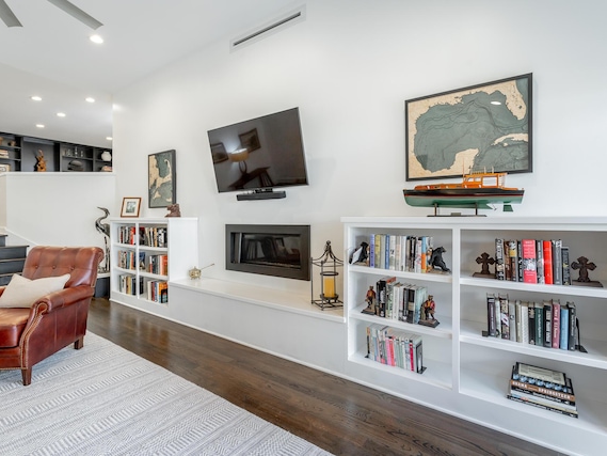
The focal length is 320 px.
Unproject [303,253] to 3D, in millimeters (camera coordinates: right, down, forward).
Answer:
(-5, 242, 3021)

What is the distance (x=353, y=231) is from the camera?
8.01 ft

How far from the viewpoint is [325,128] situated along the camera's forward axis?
2.86 m

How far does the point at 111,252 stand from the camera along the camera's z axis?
444 centimetres

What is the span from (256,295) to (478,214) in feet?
6.47

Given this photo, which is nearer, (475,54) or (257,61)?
(475,54)

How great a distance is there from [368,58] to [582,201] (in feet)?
5.88

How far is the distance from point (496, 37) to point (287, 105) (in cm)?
172

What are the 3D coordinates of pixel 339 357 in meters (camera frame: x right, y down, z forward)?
(0.27, 0.96, 2.39)

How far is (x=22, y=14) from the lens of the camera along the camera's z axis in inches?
119

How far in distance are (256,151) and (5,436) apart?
2.65 meters

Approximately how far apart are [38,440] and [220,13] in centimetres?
365

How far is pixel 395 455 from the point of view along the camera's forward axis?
1.62 metres

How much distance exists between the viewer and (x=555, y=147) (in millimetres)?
2009

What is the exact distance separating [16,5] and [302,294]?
3.83m

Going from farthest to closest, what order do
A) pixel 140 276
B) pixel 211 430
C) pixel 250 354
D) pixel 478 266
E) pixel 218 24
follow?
pixel 140 276 → pixel 218 24 → pixel 250 354 → pixel 478 266 → pixel 211 430

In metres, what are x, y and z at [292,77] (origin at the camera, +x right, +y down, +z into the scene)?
(-0.11, -1.45, 3.07)

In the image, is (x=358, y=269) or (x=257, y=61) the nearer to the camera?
(x=358, y=269)

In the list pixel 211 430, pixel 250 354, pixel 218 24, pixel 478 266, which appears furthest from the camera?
pixel 218 24

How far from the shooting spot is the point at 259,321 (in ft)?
9.29

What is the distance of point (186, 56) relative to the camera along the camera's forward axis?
3946mm

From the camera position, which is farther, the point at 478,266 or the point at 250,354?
the point at 250,354

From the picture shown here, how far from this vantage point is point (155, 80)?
4364 millimetres
